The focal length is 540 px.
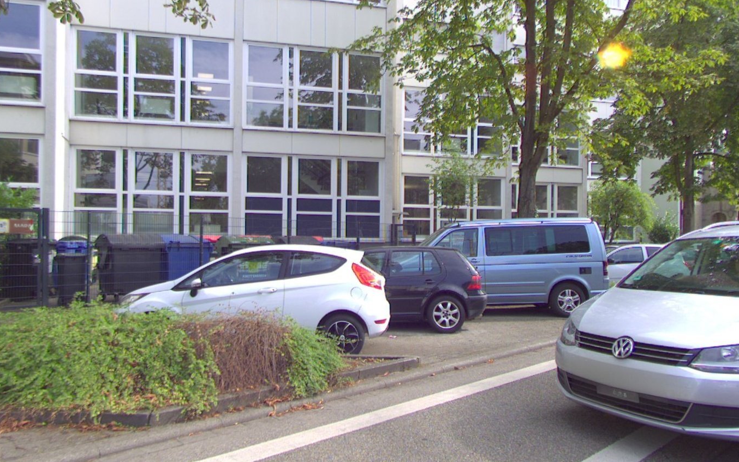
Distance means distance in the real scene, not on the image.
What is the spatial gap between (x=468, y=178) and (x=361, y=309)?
1512cm

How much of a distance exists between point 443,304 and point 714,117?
2076 cm

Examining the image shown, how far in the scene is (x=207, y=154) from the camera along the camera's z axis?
762 inches

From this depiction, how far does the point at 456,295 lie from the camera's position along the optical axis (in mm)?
9145

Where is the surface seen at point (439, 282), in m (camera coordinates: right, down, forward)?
(1.15, 0.82, 9.21)

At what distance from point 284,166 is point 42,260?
986 cm

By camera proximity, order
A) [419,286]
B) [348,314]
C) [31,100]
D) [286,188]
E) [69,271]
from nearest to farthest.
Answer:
[348,314]
[419,286]
[69,271]
[31,100]
[286,188]

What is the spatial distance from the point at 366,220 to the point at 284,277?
8977mm

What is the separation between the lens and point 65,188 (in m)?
15.9

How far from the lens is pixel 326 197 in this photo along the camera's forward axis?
19169 mm

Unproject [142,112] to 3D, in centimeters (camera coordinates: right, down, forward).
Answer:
(-750, -376, 1723)

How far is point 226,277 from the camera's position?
27.3ft

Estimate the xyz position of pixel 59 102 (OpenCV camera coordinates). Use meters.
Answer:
(-9.16, -3.66, 15.20)

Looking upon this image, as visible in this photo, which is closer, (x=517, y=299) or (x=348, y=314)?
(x=348, y=314)

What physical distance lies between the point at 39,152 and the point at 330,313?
1206 cm

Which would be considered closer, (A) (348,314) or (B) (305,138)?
(A) (348,314)

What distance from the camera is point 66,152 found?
52.3 ft

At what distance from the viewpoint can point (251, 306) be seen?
6900 millimetres

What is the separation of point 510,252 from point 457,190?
33.6ft

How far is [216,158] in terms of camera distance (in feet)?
65.0

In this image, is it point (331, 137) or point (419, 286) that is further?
point (331, 137)

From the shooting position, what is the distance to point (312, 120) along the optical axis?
21.1 meters

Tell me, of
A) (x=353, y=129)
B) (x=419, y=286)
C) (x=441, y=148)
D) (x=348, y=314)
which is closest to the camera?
(x=348, y=314)
